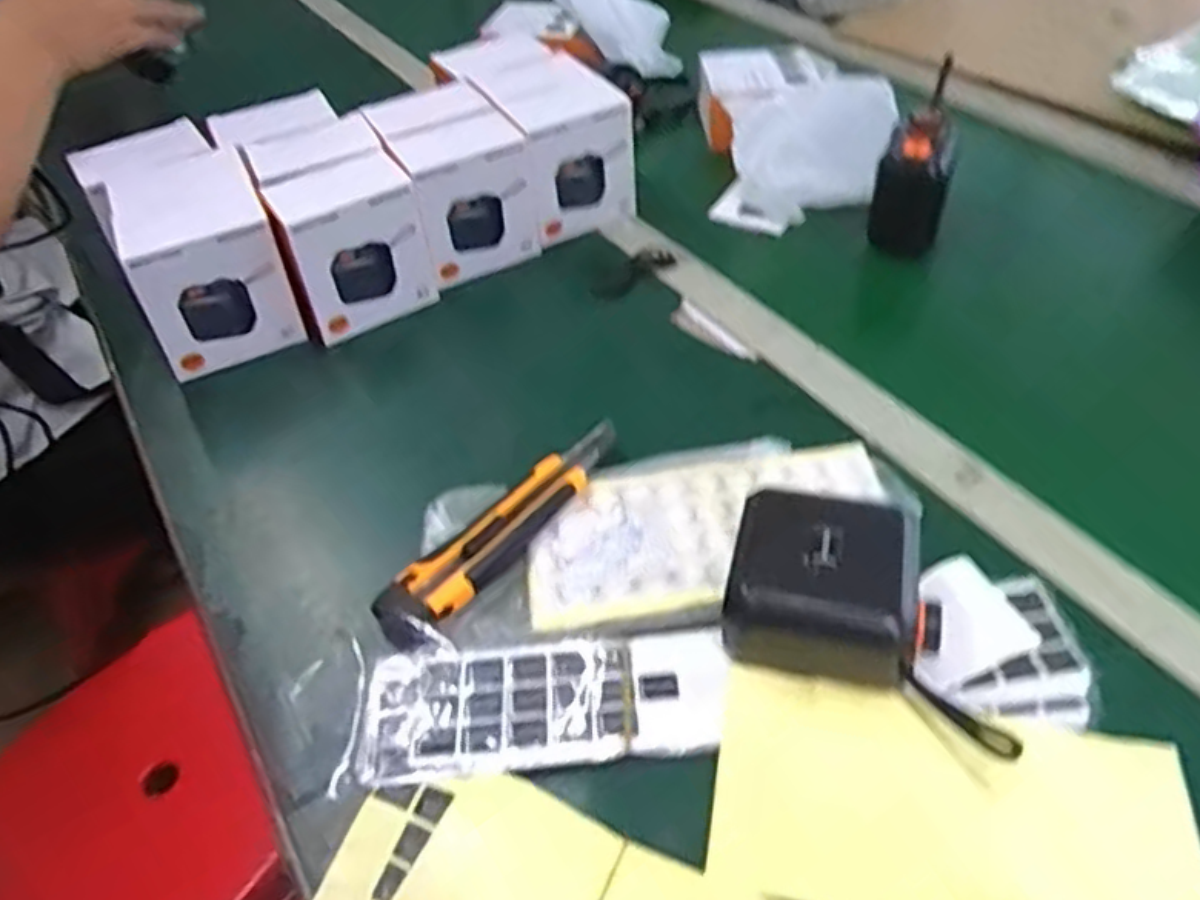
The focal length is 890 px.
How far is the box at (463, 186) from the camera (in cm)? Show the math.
Edges: (428, 89), (508, 268)
Actual size across the line of sight: about 16.7 cm
Size in pixels = sqrt((508 - 428)^2 + (268 - 89)^2) = 196 px
Depth = focal length * actual size / size in pixels = 890 * 16.7 / 196 = 75.8 cm
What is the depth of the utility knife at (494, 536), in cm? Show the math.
Edges: (601, 421), (389, 643)
Actual size across the line of sight: about 18.1 cm
Size in pixels = sqrt((601 - 389)^2 + (643 - 421)^2) = 307 px
Depth = focal length * actual size / size in pixels = 890 * 18.1 / 307 = 52.5 cm
